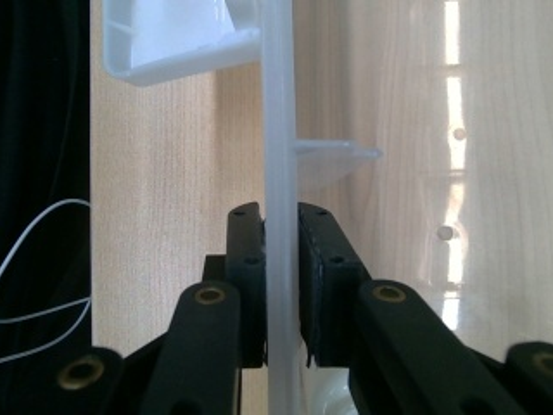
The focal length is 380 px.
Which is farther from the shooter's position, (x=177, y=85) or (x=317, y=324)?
(x=177, y=85)

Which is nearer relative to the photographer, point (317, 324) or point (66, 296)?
point (317, 324)

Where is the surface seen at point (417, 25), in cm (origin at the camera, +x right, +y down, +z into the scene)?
(6.2, -8.0, 17.0)

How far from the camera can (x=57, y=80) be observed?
7.68 inches

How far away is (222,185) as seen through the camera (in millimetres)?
168

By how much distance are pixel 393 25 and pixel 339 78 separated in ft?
0.109

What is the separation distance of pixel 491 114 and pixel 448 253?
6.3 centimetres

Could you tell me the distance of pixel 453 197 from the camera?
6.67 inches

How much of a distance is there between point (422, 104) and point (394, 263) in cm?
7.1

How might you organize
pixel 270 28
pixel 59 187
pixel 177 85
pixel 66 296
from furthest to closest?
pixel 66 296 → pixel 59 187 → pixel 177 85 → pixel 270 28

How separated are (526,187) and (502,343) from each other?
0.223 feet

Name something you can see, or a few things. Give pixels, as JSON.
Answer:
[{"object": "thin white cable", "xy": [14, 320]}]

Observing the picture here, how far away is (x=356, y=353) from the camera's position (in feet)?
0.230

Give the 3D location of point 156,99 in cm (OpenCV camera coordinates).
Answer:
(-5.5, -5.0, 16.8)

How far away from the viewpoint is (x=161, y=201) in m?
0.168

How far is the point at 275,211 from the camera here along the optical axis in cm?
7.0

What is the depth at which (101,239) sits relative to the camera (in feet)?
0.546

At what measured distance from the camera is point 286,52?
65 millimetres
